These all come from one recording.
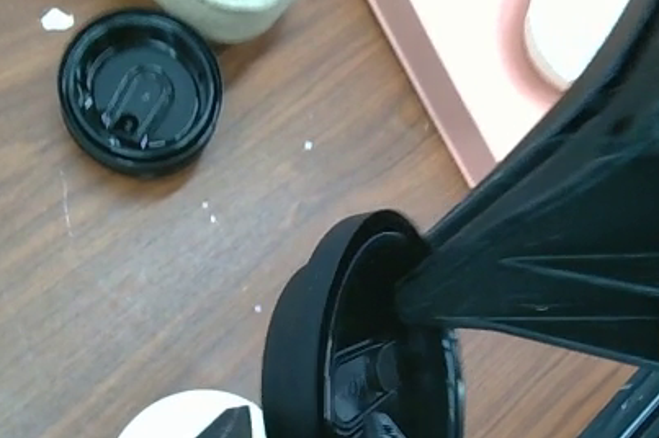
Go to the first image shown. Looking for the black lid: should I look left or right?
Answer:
Left
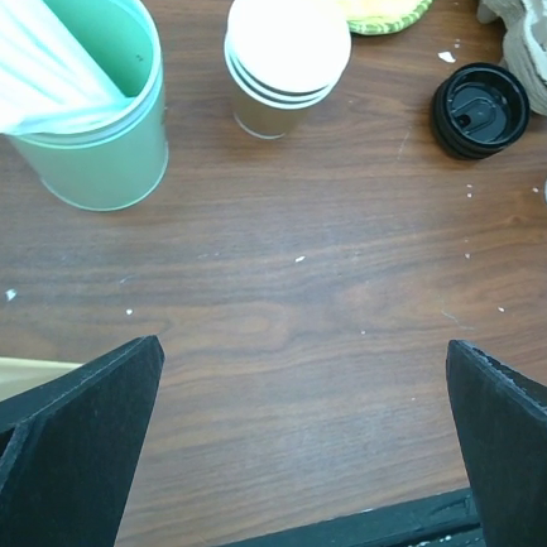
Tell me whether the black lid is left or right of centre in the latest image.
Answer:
Right
